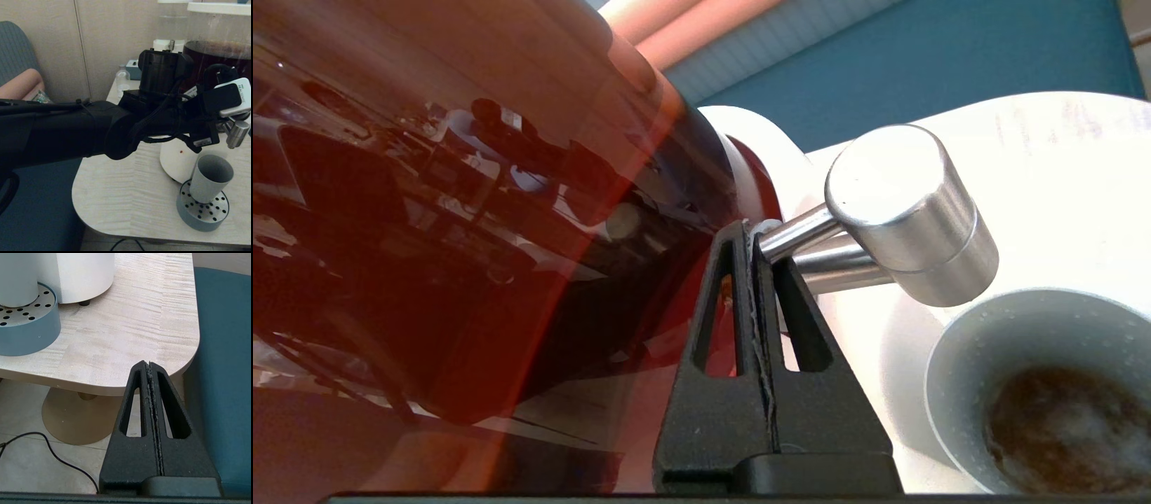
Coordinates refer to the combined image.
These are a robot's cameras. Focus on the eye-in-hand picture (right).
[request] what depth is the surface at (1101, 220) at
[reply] Roughly 29.4 cm.
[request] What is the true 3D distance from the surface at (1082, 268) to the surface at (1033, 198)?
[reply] Roughly 6.3 cm.
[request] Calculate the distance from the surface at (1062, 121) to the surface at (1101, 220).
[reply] Roughly 8.8 cm.
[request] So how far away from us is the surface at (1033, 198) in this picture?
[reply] Roughly 32.8 cm.
